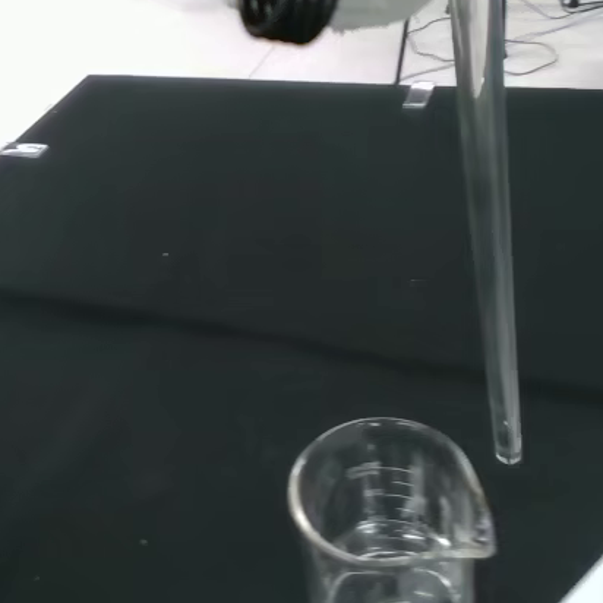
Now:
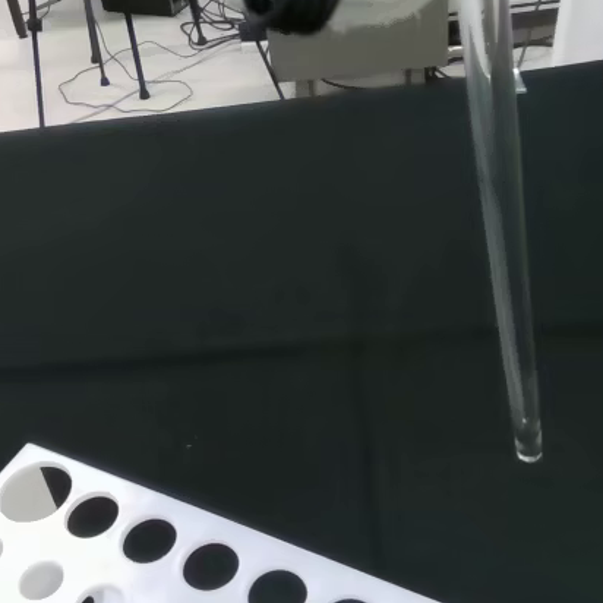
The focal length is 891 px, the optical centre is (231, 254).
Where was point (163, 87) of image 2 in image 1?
[523, 48]
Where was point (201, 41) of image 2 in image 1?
[573, 3]
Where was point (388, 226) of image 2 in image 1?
out of view
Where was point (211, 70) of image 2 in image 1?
[581, 37]
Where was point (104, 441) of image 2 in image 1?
out of view
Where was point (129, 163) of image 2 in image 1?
out of view
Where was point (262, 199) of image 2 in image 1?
out of view
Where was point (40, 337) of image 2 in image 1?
[529, 343]
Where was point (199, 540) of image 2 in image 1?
out of view
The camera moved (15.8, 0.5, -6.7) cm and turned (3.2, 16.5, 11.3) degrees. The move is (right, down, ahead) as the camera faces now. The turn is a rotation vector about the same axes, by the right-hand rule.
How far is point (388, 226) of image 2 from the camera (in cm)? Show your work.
Match in image 1: out of view, so can't triangulate
Depth ≈ 65.7 cm
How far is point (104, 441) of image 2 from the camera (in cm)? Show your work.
Match in image 1: out of view, so can't triangulate
Depth ≈ 52.4 cm
